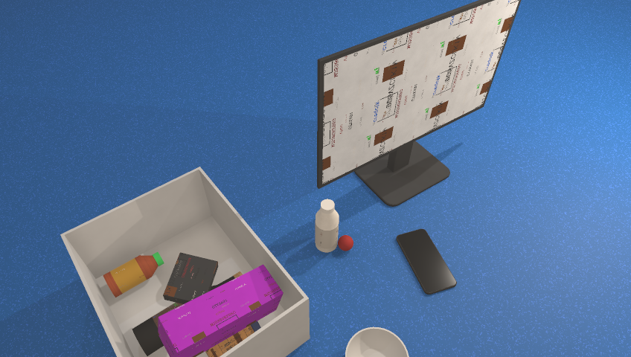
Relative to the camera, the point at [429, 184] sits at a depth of one hundred sixteen centimetres.
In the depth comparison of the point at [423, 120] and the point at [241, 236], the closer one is the point at [241, 236].
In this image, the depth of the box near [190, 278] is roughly eighty-two centimetres.
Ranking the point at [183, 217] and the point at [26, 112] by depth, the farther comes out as the point at [26, 112].
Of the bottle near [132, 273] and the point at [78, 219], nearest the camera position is the bottle near [132, 273].
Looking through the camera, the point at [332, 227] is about ninety-six centimetres away.
